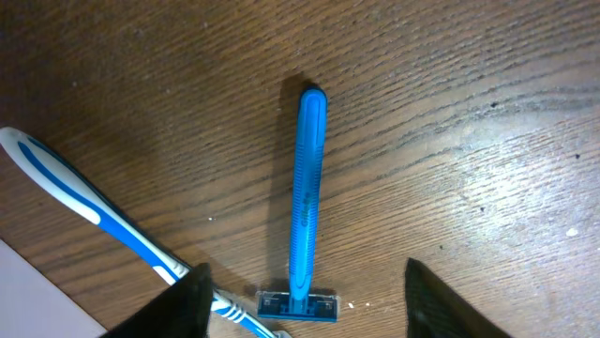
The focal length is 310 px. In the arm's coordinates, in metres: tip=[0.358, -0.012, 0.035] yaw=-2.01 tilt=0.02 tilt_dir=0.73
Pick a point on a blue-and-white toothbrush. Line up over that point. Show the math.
Blue-and-white toothbrush: at (49, 170)
Where the gripper would land: (299, 215)
Offset right in the picture ≈ -0.099 m
Offset up in the picture ≈ 0.021 m
Picture right, in the arm's axes = (cos(yaw), sin(yaw)) = (cos(-2.01), sin(-2.01)) = (-0.425, -0.905)
Picture up, in the arm's axes = (-sin(yaw), cos(yaw)) = (0.905, -0.425)
Move = offset right · picture right + offset up · picture up = -0.099 · (-0.425, -0.905) + 0.021 · (0.905, -0.425) = (0.061, 0.081) m
Goal = tip + move = (0.358, -0.012) + (0.061, 0.081) = (0.419, 0.069) m
Distance to move = √(0.061² + 0.081²) = 0.101 m
Lined up to begin with (within 0.02 m)? 0.101 ≥ 0.02, so no
